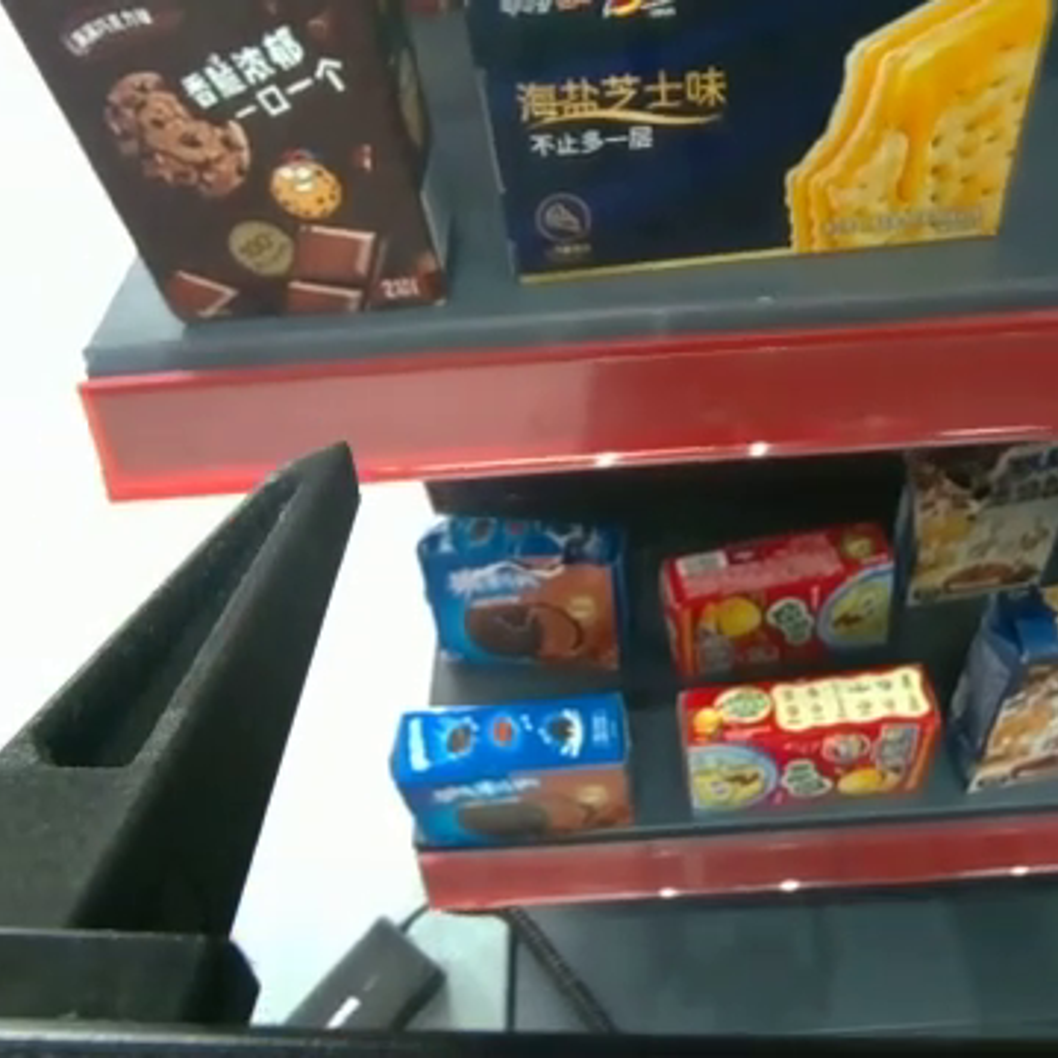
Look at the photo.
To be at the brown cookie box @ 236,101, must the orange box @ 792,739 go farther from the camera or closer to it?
closer
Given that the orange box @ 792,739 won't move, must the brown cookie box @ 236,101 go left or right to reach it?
right
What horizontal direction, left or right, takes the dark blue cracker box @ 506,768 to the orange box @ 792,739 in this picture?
right
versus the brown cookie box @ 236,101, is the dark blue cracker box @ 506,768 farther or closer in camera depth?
farther
